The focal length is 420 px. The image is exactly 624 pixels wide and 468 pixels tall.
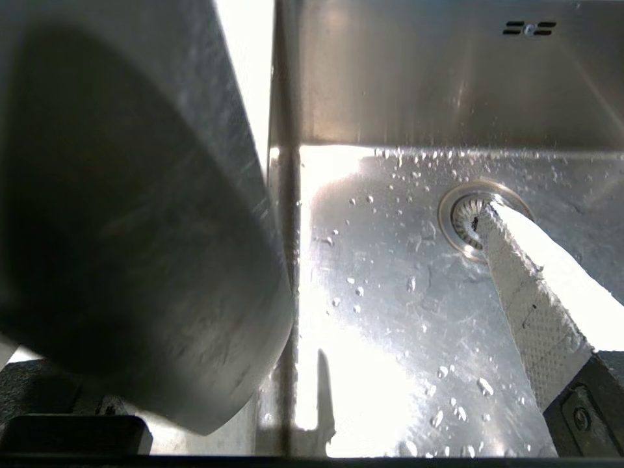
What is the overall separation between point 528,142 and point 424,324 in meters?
0.274

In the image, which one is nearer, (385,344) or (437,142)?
(385,344)

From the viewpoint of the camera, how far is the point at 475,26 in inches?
15.99

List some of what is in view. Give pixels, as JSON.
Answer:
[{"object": "drain", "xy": [470, 221]}]

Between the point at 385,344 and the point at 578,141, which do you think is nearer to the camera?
the point at 385,344

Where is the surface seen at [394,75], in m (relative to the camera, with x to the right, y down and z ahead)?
(0.086, -0.166, 0.449)

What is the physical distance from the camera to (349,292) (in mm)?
461

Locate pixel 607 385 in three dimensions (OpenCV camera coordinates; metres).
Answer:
(0.049, 0.025, 0.072)

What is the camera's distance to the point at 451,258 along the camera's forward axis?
490 millimetres

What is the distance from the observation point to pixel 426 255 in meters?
0.489

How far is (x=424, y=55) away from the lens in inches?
16.89

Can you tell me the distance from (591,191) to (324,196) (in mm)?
336

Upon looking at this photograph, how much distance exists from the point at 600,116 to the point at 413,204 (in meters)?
0.236

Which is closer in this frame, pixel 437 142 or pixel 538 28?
pixel 538 28

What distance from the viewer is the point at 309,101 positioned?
1.554 feet

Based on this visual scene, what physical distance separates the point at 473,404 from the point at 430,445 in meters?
0.059

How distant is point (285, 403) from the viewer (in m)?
0.406

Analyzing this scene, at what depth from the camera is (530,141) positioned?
21.23 inches
